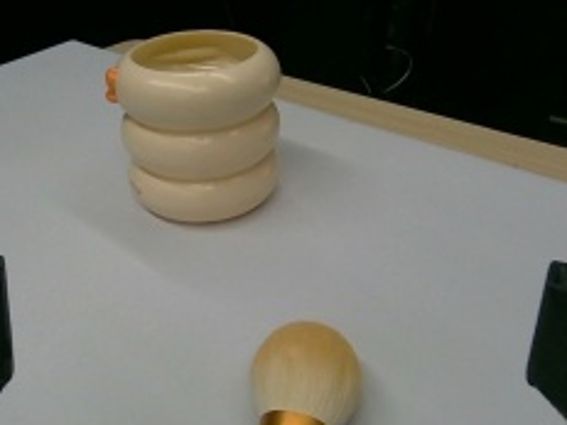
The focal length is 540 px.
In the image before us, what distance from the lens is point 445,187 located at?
378mm

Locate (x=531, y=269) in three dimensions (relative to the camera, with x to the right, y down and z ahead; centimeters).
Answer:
(13.4, 3.1, 30.9)

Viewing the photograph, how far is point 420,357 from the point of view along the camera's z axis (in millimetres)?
257

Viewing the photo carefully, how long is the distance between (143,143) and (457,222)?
0.198m

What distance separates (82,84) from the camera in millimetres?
543

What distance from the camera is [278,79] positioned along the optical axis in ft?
1.064

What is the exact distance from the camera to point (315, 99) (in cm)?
55.0

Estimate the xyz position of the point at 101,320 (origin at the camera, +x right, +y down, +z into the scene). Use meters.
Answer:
(-0.096, 0.057, 0.272)

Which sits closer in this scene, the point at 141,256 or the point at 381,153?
the point at 141,256

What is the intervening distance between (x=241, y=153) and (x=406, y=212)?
0.371ft

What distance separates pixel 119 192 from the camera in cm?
37.4

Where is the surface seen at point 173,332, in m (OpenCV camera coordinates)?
(-0.057, 0.061, 0.266)

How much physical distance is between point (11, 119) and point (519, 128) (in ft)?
4.461

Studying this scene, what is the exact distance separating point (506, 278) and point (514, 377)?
0.222ft

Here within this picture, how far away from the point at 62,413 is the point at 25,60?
20.27 inches

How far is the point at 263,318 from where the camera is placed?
0.276m

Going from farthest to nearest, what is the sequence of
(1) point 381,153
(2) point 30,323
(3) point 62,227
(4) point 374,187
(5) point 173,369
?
(1) point 381,153, (4) point 374,187, (3) point 62,227, (2) point 30,323, (5) point 173,369

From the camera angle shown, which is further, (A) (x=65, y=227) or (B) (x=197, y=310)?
(A) (x=65, y=227)

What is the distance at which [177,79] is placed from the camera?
0.290m

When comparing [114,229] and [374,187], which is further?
[374,187]

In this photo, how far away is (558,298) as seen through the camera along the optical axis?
81 mm

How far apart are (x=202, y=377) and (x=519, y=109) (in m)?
1.454

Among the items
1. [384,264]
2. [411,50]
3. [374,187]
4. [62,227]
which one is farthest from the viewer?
[411,50]
